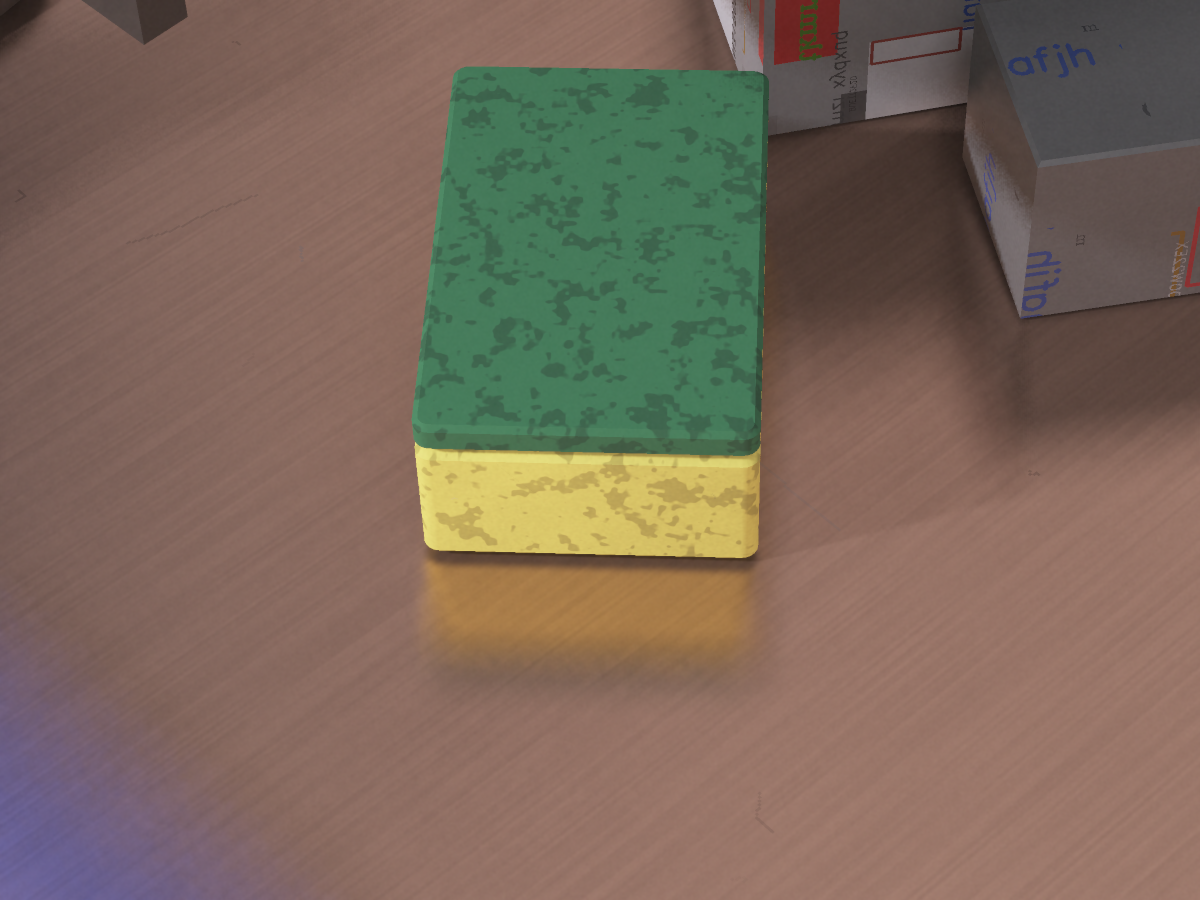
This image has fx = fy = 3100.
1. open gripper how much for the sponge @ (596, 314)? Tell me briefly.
Looks like 0.057 metres.
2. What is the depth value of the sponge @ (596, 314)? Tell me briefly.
0.522 metres from the camera.
